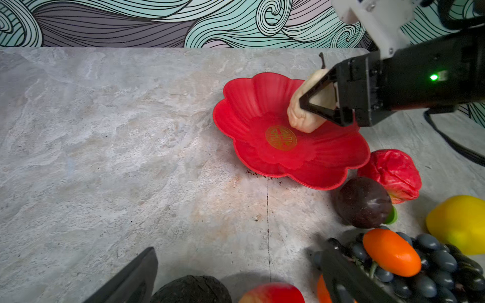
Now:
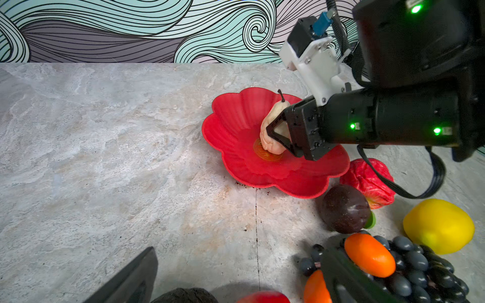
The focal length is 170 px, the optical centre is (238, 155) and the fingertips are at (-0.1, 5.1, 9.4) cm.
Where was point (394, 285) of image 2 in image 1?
[417, 285]
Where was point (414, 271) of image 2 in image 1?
[440, 271]
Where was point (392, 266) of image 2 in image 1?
[417, 266]
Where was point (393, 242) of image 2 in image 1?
[417, 240]
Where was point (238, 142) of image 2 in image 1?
[250, 130]
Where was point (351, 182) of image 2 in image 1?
[370, 175]
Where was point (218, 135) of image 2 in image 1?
[230, 122]
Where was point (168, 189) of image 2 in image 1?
[178, 176]
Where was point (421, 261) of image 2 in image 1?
[449, 261]
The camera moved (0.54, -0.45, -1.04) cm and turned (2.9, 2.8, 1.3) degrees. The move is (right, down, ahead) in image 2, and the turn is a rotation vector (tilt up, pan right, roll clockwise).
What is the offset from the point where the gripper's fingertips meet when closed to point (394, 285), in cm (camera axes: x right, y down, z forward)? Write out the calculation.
Match in image 1: (417, 285)
Lens distortion: small
With the camera's turn undone = (417, 285) rotated by (-2.9, -2.8, -1.3) degrees = (410, 288)
Parallax in x = 410 − 394 = 16 px
Pixels from centre = 410 − 238 = 172 px
Depth = (focal length × move right − pixels from centre × move ahead) ÷ parallax = (170 × 0.54 − 172 × (-1.04)) ÷ 16 = (91.8 − (-178.88)) ÷ 16 = 270.68 ÷ 16 = 16.9 cm
Right of the camera ≈ 15.6 cm
Down from the camera ≈ 12.1 cm
Offset = (right, down, depth) − fingertips = (15.6, 12.1, 16.9) − (-0.1, 5.1, 9.4) = (15.7, 7.0, 7.5) cm
If I closed now, would that point be between the fingertips? no
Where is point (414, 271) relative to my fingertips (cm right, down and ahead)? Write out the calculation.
Match in image 1: (440, 271)
Lens distortion: small
With the camera's turn undone = (440, 271) rotated by (-2.9, -2.8, -1.3) degrees = (430, 273)
Parallax in x = 430 − 414 = 16 px
Pixels from centre = 430 − 238 = 192 px
Depth = (focal length × move right − pixels from centre × move ahead) ÷ parallax = (170 × 0.54 − 192 × (-1.04)) ÷ 16 = (91.8 − (-199.68)) ÷ 16 = 291.48 ÷ 16 = 18.2 cm
Right of the camera ≈ 18.9 cm
Down from the camera ≈ 11.6 cm
Offset = (right, down, depth) − fingertips = (18.9, 11.6, 18.2) − (-0.1, 5.1, 9.4) = (19.0, 6.5, 8.8) cm
If I closed now, would that point be between the fingertips? no
